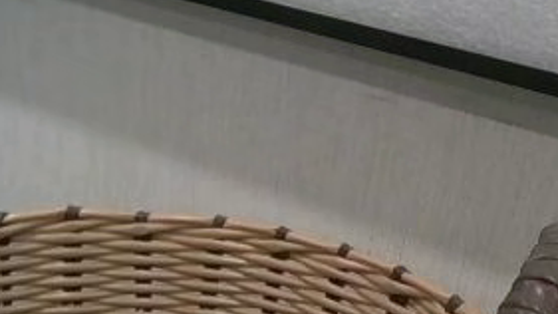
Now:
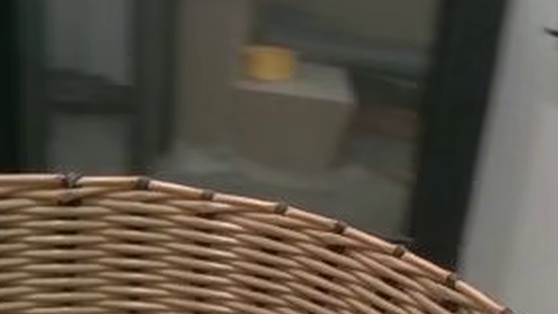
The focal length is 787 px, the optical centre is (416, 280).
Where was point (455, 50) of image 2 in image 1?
out of view
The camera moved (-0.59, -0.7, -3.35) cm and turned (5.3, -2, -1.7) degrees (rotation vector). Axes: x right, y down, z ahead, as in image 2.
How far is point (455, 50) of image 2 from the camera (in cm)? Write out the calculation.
Same point in image 1: out of view, so can't triangulate
Estimated depth ≈ 172.1 cm
